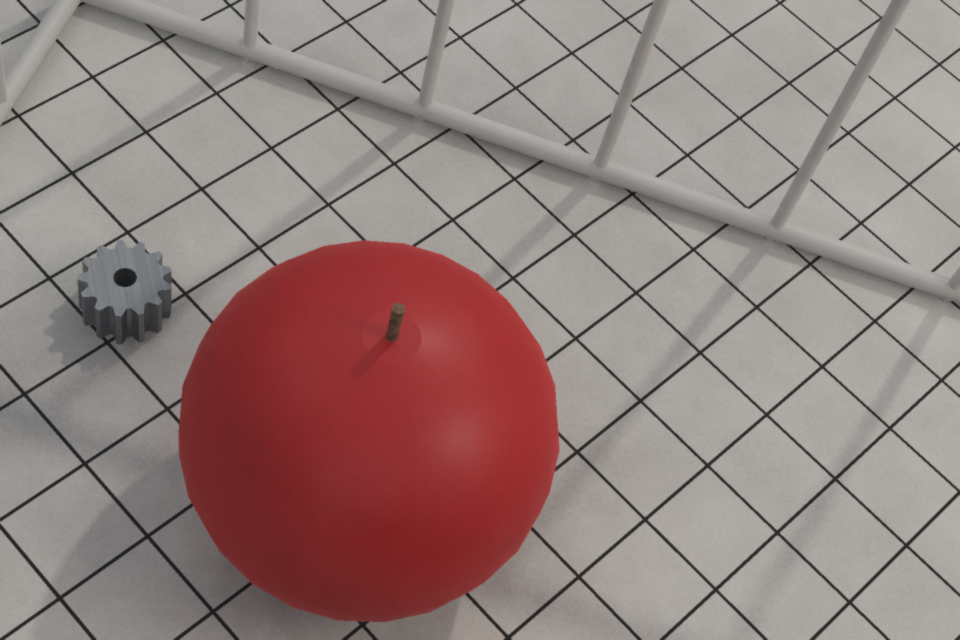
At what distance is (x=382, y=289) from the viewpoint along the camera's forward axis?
311 millimetres

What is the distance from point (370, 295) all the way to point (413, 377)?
20 millimetres

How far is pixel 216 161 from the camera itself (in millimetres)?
414

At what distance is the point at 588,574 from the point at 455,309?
0.088 m

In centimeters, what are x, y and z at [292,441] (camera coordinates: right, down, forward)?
(-3.6, 2.3, 29.7)

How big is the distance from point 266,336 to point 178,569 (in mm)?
73

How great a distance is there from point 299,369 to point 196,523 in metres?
0.074

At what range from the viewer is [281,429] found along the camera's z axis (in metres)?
0.297

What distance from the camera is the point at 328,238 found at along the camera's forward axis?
40.7 cm

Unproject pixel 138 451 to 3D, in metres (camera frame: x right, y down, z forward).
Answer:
(-0.080, 0.031, 0.364)

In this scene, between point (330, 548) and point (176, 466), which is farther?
point (176, 466)

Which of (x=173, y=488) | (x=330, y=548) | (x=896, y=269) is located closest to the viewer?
(x=330, y=548)

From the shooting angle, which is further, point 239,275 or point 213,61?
point 213,61

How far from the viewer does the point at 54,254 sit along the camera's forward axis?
0.389 metres

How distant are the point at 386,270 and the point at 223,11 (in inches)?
6.29

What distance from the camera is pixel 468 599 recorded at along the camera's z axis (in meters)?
0.358

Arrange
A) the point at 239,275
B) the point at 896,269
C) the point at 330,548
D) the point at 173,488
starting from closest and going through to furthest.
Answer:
the point at 330,548 < the point at 173,488 < the point at 239,275 < the point at 896,269

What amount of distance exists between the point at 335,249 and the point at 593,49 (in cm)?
16.3

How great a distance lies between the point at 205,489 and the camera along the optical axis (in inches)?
12.27

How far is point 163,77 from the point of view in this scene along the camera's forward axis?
16.79 inches

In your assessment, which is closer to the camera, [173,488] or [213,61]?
[173,488]

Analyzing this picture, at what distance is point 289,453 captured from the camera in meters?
0.297

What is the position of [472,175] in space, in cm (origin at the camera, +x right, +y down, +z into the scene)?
(-0.2, -4.0, 42.6)
